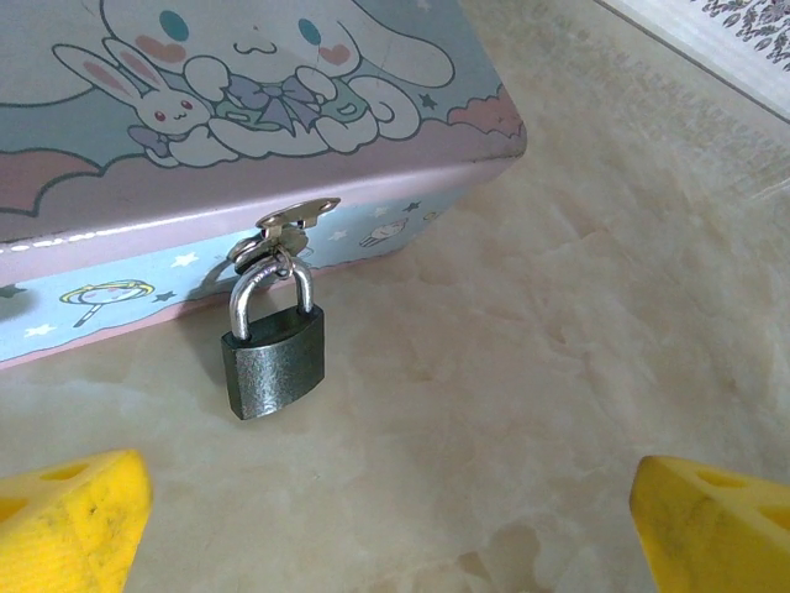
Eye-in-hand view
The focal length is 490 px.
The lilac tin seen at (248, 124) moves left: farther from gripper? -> yes
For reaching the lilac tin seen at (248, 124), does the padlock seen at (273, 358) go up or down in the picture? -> up
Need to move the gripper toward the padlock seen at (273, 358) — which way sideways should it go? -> left
